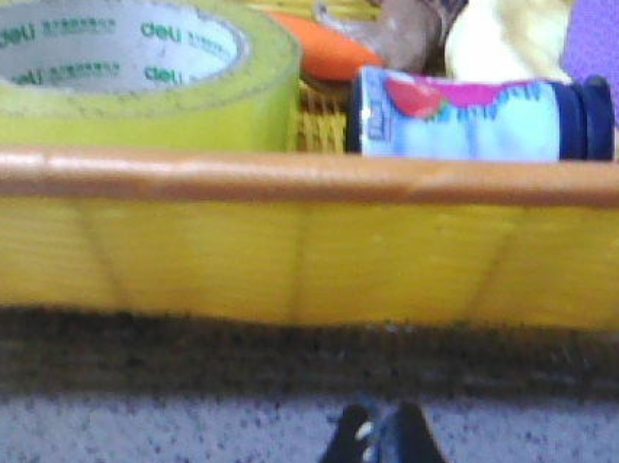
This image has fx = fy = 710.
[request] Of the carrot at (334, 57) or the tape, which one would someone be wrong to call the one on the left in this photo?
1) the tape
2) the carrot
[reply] 2
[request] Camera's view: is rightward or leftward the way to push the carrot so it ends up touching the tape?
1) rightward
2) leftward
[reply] 2
